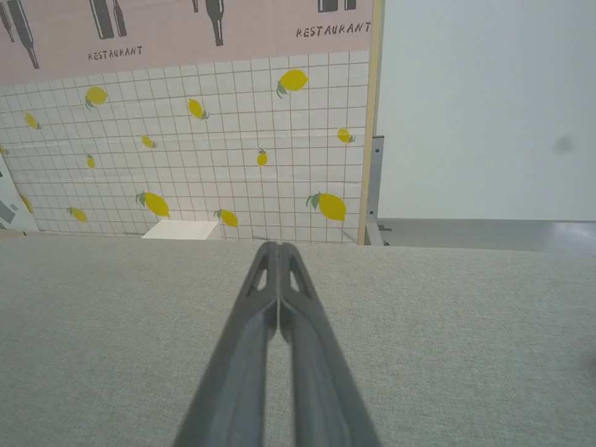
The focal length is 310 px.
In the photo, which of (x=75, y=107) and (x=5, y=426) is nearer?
(x=5, y=426)

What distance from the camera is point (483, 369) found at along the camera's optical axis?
0.253 m

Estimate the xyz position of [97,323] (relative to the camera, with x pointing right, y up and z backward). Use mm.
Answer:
(-206, -103, -295)

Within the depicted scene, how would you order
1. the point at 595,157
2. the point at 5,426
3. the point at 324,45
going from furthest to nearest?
the point at 595,157, the point at 324,45, the point at 5,426

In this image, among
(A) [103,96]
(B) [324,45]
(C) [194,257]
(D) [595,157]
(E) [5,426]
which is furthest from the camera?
(D) [595,157]

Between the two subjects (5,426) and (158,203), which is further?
(158,203)

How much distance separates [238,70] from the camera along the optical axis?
76.4 cm

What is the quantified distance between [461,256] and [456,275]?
5.2 cm

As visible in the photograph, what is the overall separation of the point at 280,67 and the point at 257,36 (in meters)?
0.090

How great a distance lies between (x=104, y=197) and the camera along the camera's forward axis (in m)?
0.994

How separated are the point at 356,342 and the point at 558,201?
105.9 centimetres

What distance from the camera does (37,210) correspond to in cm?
106.0

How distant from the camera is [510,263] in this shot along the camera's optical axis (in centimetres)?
39.3

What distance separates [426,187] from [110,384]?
39.59 inches

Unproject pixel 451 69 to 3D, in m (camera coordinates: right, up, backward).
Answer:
(0.417, 0.419, -0.868)

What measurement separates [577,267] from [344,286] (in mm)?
283

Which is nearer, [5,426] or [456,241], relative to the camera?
[5,426]

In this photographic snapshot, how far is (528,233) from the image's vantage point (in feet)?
3.495

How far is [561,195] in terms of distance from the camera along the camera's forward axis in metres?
0.994

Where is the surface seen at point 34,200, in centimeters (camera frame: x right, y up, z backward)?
(-98.6, 8.7, -103.9)

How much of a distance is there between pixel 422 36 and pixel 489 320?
81.1 centimetres

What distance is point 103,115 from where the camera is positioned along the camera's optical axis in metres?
0.856

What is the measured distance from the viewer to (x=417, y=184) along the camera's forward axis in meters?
1.027
